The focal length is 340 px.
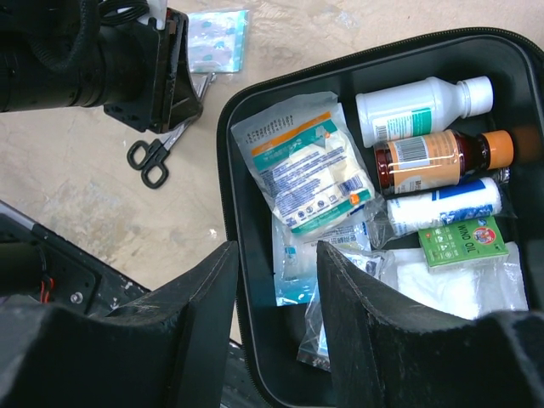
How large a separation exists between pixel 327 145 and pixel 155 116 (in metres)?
0.148

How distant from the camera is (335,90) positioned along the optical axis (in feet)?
0.888

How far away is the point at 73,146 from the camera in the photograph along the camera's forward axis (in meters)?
0.422

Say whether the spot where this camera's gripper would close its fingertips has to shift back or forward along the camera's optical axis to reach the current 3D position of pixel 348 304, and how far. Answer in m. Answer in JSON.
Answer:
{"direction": "back", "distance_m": 0.068}

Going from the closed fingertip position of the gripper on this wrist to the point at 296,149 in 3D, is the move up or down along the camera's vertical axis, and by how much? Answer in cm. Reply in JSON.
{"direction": "up", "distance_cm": 7.1}

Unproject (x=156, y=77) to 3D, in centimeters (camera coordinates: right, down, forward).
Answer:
(-9.5, -10.2, 25.8)

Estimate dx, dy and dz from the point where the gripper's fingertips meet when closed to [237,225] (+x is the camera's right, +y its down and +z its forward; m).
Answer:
(-0.031, -0.005, 0.113)

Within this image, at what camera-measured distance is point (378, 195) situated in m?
0.295

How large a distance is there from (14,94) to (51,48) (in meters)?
0.033

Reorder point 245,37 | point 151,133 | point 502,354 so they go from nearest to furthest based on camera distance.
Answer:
point 502,354 → point 245,37 → point 151,133

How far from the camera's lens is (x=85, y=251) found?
0.413m

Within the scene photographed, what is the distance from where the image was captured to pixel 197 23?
0.376 meters

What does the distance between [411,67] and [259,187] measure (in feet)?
0.501

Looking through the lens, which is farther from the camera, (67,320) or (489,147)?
(489,147)

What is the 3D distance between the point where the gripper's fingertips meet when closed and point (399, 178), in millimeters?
153

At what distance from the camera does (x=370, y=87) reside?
0.891ft

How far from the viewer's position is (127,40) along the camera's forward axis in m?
0.242

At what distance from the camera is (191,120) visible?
373 millimetres

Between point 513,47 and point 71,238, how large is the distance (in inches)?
18.96

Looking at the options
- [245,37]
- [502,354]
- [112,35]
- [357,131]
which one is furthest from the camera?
[245,37]

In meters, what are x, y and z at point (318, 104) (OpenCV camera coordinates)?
(0.034, -0.090, 0.286)

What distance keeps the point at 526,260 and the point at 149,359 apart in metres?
0.300

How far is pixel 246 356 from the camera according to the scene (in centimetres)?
25.2

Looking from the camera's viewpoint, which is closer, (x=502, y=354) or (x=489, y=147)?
(x=502, y=354)

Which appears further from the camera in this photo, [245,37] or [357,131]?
[245,37]

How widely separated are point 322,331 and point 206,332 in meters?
0.227

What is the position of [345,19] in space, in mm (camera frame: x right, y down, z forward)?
(66, -187, 327)
